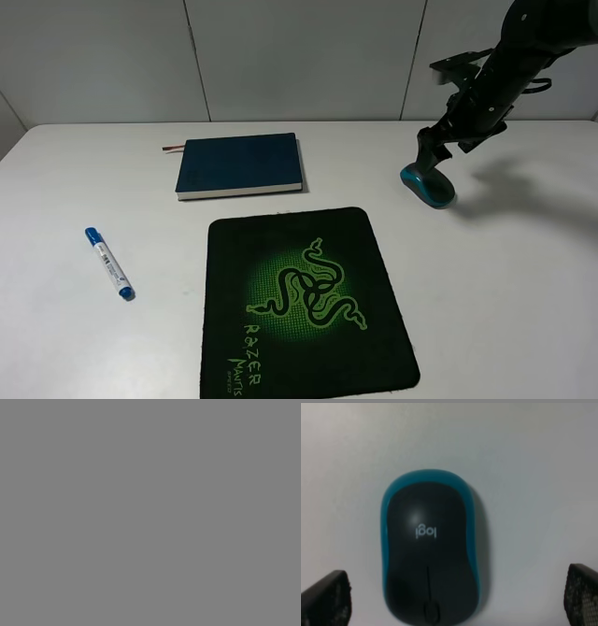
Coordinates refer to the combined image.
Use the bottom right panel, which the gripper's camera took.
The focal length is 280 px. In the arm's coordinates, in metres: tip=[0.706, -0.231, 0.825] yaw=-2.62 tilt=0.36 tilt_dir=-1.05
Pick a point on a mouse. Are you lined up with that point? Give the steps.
Mouse: at (430, 546)
Spot straight below the gripper: (453, 570)
Gap right in the picture ≈ -0.012 m
Gap up in the picture ≈ 0.014 m
Picture right, in the arm's axes = (cos(yaw), sin(yaw)) = (cos(-2.62), sin(-2.62)) = (-0.867, -0.498)
Picture up, in the arm's axes = (-sin(yaw), cos(yaw)) = (0.498, -0.867)
Move = gap right × picture right + gap up × picture up = -0.012 × (-0.867, -0.498) + 0.014 × (0.498, -0.867) = (0.017, -0.006) m
Goal = tip + move = (0.706, -0.231) + (0.017, -0.006) = (0.723, -0.237) m
Distance to move = √(0.017² + (-0.006)²) = 0.018 m
Lined up (within 0.02 m)? 0.018 < 0.02, so yes
